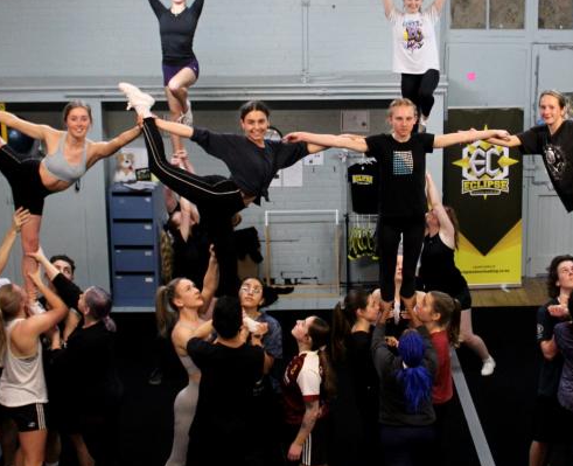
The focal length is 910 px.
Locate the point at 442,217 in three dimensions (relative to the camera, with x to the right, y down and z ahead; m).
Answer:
(1.26, -0.12, 7.35)

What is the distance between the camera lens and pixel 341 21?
10.9 m

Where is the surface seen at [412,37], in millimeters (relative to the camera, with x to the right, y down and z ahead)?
(1038, -1605, 7504)

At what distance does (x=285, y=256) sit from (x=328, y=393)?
6.15 m

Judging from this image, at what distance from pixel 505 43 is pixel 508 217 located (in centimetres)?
215

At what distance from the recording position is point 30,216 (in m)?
4.98

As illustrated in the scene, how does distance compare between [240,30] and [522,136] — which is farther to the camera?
[240,30]

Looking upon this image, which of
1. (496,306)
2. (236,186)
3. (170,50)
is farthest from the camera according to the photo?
(496,306)

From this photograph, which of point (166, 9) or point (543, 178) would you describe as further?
point (543, 178)

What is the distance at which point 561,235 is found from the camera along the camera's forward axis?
1153cm

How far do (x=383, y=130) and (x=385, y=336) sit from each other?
601 centimetres

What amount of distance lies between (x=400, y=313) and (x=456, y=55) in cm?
610

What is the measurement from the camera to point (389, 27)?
10934mm

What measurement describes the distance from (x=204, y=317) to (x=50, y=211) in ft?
15.6

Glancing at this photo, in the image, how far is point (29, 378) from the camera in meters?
5.54

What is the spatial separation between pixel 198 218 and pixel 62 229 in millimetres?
3437

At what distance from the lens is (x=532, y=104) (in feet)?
37.1

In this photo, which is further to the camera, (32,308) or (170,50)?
(170,50)

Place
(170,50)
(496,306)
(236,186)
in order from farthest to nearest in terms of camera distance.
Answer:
(496,306) > (170,50) > (236,186)

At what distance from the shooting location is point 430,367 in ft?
16.7

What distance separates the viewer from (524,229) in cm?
1147

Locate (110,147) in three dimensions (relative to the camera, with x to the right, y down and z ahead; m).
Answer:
(-0.98, -0.47, 5.07)

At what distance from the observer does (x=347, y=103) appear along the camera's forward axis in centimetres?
1077
